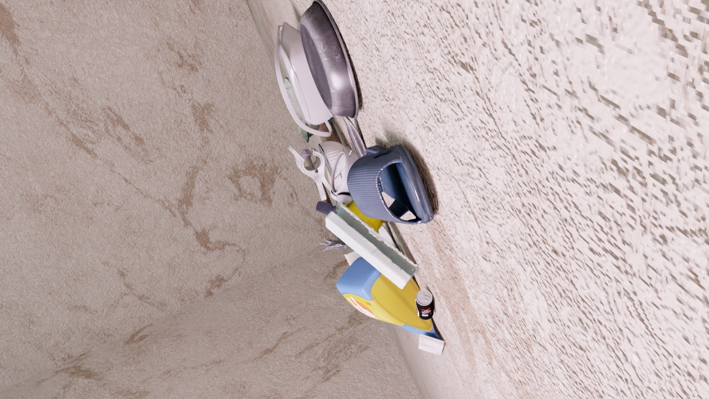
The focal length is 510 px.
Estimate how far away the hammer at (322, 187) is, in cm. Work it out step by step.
Opposite edges: (306, 148), (336, 249)
Physical size parallel to the image plane ~ 28.4 cm
Size in pixels = sqrt((336 - 306)**2 + (249 - 148)**2) = 105 px
Distance = focal length * physical size / size in pixels = 510 * 28.4 / 105 = 137.9 cm
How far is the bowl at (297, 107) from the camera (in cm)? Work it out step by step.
Opposite edges: (283, 78), (314, 127)
Physical size parallel to the image plane ~ 13.8 cm
Size in pixels = sqrt((314 - 283)**2 + (127 - 78)**2) = 58 px
Distance = focal length * physical size / size in pixels = 510 * 13.8 / 58 = 121.3 cm
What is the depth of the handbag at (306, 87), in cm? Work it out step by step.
Opposite edges: (280, 25), (323, 136)
Physical size parallel to the image plane ~ 24.7 cm
Size in pixels = sqrt((323 - 280)**2 + (136 - 25)**2) = 119 px
Distance = focal length * physical size / size in pixels = 510 * 24.7 / 119 = 105.9 cm
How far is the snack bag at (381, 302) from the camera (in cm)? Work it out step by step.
Opposite edges: (336, 285), (434, 328)
Physical size parallel to the image plane ~ 22.8 cm
Size in pixels = sqrt((434 - 336)**2 + (328 - 285)**2) = 107 px
Distance = focal length * physical size / size in pixels = 510 * 22.8 / 107 = 108.7 cm
